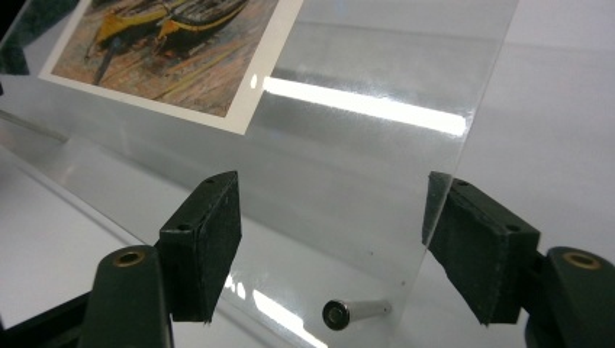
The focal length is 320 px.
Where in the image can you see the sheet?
(363, 145)

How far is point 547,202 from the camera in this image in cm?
14.8

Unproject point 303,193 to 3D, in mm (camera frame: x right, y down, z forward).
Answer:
(-1, 11, 184)

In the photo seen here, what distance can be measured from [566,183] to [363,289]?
0.110 meters

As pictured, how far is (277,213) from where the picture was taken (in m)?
0.182

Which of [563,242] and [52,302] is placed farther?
[52,302]

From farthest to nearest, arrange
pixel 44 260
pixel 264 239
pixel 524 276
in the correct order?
pixel 44 260
pixel 264 239
pixel 524 276

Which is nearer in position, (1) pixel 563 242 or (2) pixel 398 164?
(1) pixel 563 242

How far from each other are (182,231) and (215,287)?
0.017 meters

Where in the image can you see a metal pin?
[356,311]

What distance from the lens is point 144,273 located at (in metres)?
0.062

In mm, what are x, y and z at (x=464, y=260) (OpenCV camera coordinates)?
(40, 21, 78)

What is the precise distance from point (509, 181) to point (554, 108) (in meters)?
0.056

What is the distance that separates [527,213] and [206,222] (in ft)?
0.482

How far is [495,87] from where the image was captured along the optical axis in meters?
0.191

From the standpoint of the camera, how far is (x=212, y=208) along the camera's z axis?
0.079 m

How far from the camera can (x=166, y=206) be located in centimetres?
21.1

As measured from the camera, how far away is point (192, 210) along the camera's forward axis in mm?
78

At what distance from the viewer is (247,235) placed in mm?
181
